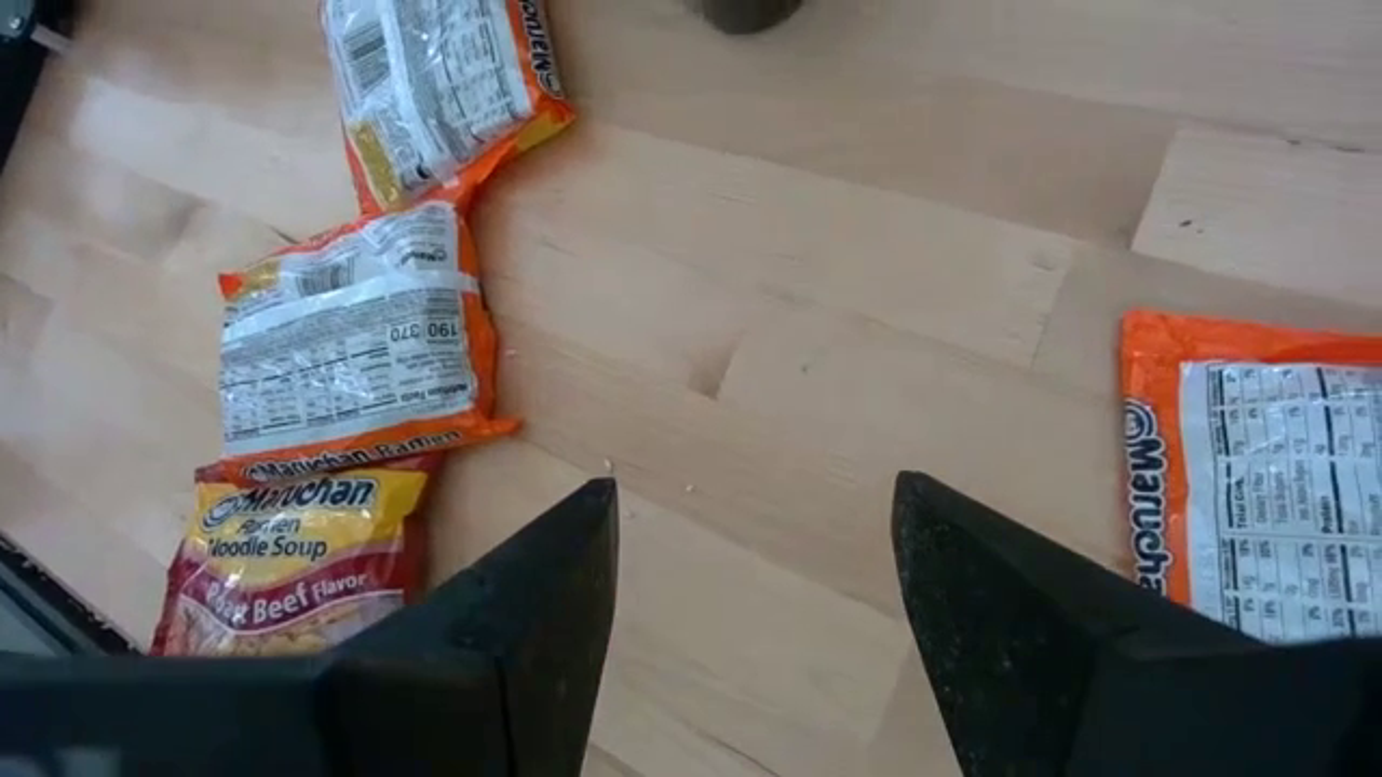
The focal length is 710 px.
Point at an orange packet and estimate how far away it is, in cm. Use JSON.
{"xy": [357, 335], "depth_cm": 29.3}
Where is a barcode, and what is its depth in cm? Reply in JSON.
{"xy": [368, 55], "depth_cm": 31.5}
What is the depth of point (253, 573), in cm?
29.4
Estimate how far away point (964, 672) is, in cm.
8.4
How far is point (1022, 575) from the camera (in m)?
0.071
